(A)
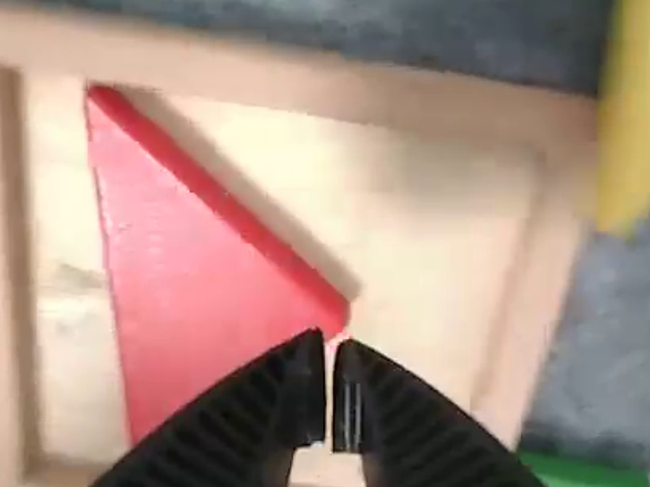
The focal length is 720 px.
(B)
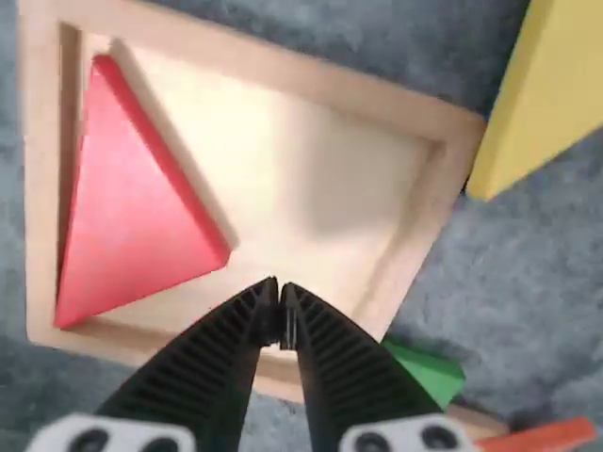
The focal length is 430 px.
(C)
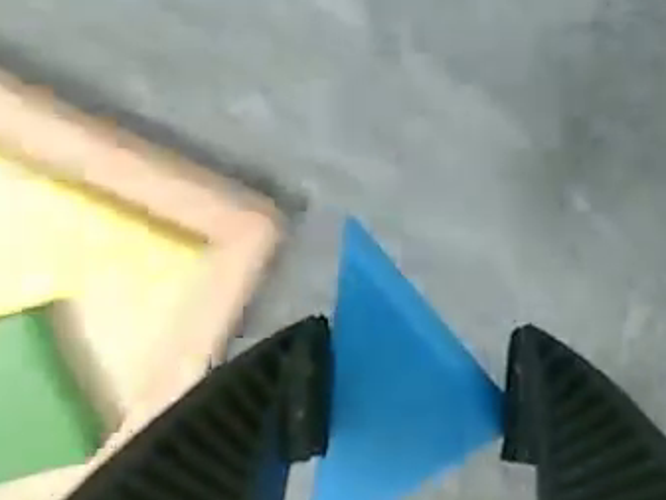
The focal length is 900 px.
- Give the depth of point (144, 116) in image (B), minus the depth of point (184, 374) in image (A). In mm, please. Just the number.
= -44
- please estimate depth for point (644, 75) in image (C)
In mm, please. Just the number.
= 166
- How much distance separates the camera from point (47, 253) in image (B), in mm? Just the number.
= 143
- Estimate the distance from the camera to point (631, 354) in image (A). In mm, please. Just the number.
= 163
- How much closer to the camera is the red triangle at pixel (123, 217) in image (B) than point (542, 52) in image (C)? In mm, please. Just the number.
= 29
